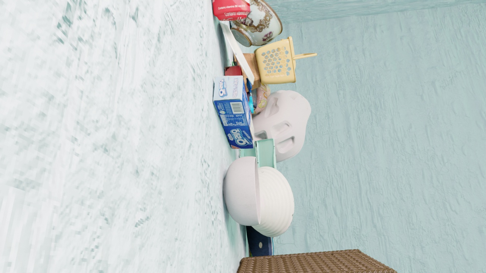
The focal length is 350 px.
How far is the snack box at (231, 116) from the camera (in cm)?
72.6
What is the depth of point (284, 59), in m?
0.96
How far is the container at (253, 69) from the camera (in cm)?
100.7
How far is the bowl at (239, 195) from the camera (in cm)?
68.4
